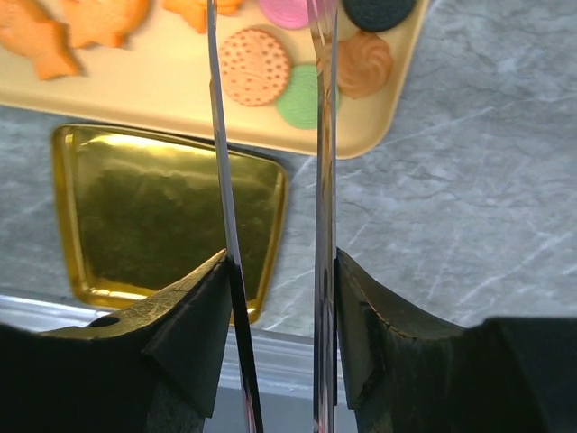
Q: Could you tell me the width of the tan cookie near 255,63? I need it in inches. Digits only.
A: 2
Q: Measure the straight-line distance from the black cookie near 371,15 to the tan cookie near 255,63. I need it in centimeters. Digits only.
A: 8
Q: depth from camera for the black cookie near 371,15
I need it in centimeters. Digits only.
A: 22
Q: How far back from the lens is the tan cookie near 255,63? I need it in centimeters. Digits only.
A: 23
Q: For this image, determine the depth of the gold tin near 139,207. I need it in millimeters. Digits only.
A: 292
